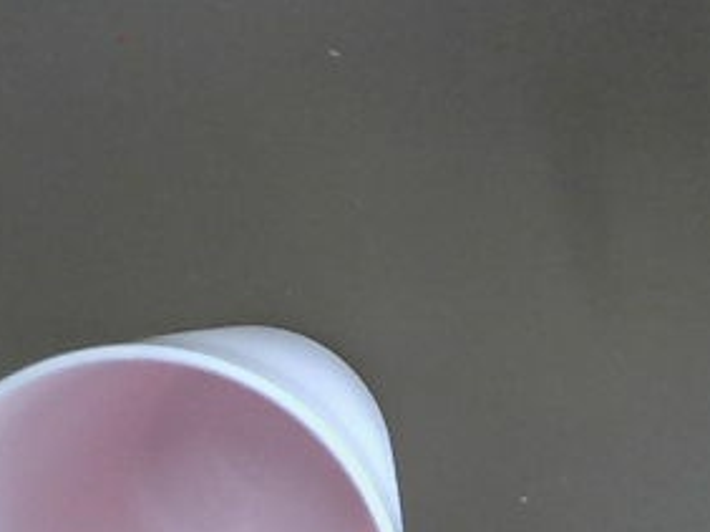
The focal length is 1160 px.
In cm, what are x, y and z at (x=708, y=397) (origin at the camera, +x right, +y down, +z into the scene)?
(7.3, 2.7, 24.0)

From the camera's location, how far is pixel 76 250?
9.92 inches

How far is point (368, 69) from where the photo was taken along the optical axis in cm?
24.0

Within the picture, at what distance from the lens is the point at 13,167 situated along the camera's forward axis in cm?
25.2

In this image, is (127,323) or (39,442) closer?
(39,442)

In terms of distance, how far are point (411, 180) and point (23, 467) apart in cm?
9.2

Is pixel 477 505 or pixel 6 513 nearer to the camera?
pixel 6 513

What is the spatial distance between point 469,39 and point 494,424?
3.15 inches

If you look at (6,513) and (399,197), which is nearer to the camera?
(6,513)

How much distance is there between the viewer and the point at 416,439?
24.8cm

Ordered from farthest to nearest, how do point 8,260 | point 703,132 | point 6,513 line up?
1. point 8,260
2. point 703,132
3. point 6,513

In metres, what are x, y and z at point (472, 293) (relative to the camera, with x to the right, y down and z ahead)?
(0.024, 0.006, 0.243)

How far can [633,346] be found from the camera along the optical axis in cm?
24.0

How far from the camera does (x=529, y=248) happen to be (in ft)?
0.789

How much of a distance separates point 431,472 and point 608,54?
0.094 m

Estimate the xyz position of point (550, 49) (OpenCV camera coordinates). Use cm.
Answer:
(4.0, -4.5, 23.5)

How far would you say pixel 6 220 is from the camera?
9.96 inches

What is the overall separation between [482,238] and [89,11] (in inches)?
3.77

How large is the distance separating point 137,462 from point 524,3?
0.124 m

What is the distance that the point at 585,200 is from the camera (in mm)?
238

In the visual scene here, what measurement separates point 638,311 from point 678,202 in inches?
0.94

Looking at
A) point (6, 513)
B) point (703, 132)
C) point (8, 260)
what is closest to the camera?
point (6, 513)

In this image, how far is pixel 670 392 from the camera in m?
0.240
